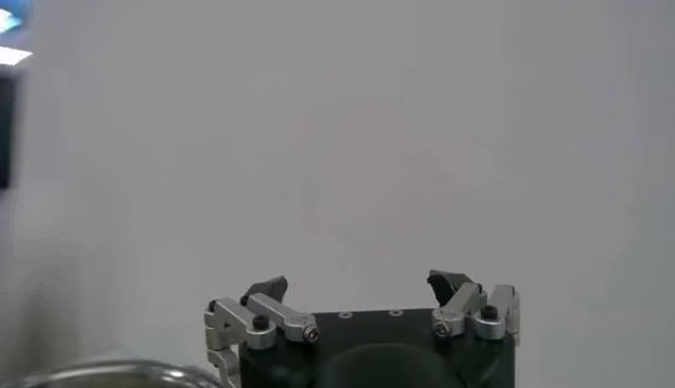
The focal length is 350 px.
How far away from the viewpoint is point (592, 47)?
36.1 cm

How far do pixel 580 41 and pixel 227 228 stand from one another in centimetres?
56.4

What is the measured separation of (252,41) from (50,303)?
0.905 metres

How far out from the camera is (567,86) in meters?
0.371

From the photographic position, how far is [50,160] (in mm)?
946

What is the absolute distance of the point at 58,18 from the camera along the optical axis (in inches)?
36.82

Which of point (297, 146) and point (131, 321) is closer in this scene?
point (297, 146)

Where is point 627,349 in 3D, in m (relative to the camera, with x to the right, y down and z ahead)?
(0.265, 0.137, 0.318)

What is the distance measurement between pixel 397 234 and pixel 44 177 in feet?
3.408

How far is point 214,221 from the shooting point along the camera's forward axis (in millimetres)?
633

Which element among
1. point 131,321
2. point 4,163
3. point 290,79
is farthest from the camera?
point 4,163

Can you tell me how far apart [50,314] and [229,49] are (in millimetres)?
876

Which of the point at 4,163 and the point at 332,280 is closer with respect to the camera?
the point at 332,280

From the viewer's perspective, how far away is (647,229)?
320mm

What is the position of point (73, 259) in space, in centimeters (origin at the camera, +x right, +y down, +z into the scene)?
(-68.8, 15.2, 88.6)

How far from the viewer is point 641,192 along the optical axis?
1.085 feet

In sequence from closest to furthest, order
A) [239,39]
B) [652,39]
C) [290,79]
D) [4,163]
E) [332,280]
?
[652,39]
[332,280]
[290,79]
[239,39]
[4,163]

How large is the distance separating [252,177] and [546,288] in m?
0.447

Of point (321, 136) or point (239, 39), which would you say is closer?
point (321, 136)

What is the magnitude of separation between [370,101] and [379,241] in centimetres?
19.1

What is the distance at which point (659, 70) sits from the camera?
33.2 cm

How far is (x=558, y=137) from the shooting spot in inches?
14.66

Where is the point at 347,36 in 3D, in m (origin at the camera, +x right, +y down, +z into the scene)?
(0.010, -0.240, 0.505)
